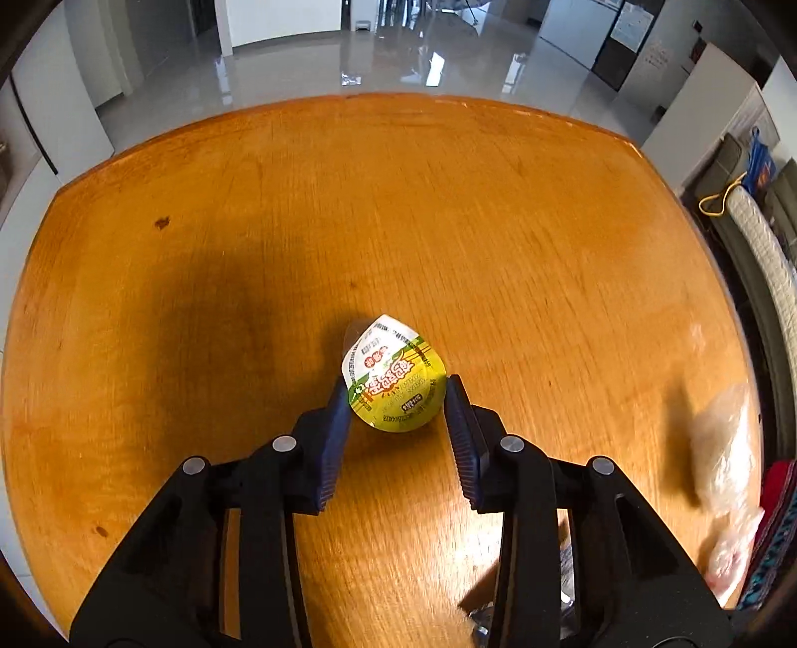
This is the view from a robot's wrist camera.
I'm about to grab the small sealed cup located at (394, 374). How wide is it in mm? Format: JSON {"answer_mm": 41}
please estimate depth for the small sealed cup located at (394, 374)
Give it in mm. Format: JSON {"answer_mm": 109}
